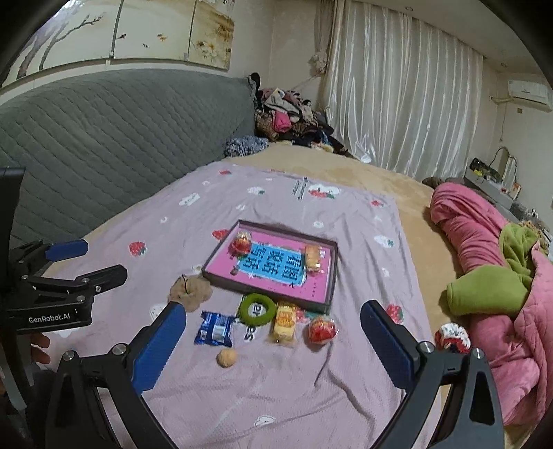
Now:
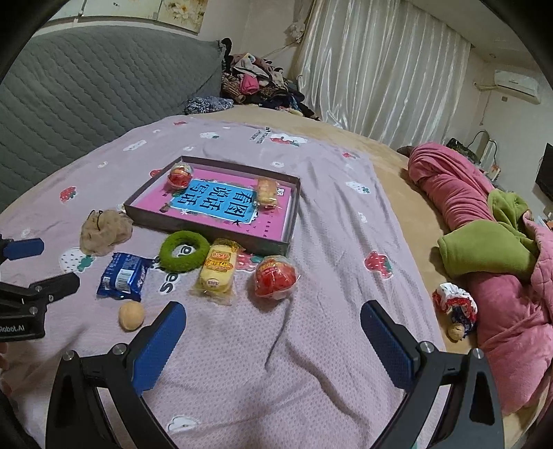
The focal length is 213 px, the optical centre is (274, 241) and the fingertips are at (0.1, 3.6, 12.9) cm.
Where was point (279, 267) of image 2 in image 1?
[325, 325]
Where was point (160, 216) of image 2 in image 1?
[234, 281]
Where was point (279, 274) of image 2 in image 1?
[325, 329]
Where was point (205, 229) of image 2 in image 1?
[269, 291]
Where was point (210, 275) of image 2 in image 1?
[281, 330]
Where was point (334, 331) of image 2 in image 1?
[358, 362]
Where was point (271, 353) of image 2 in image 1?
[318, 376]
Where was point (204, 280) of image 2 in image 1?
[277, 334]
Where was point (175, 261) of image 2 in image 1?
[252, 318]
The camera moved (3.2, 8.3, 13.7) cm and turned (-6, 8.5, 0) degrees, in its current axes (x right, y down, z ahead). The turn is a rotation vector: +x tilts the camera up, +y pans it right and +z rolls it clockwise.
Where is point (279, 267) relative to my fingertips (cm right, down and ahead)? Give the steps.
Match in image 1: (325, 325)
Lens distortion: too large to triangulate
Depth ≈ 23.8 cm
Right of the camera = (x − centre x) × depth / focal length = (279 − 274) × 23.8 / 213 = 0.6 cm
Down from the camera = (y − centre y) × depth / focal length = (267 − 241) × 23.8 / 213 = 2.9 cm
From the fingertips = (right, down, depth) − fingertips = (0.6, 2.9, 23.8) − (0.1, 3.6, 12.9) = (0.5, -0.7, 10.9) cm
Would the fingertips close on that exact spot? no
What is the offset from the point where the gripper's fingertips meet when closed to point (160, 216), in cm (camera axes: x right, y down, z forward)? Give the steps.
Match in image 1: (234, 281)
Lens distortion: too large to triangulate
Depth ≈ 30.6 cm
Right of the camera ≈ -18.4 cm
Down from the camera ≈ -4.1 cm
From the fingertips = (right, down, depth) − fingertips = (-18.4, -4.1, 30.6) − (0.1, 3.6, 12.9) = (-18.5, -7.7, 17.7) cm
Would the fingertips close on that exact spot? no
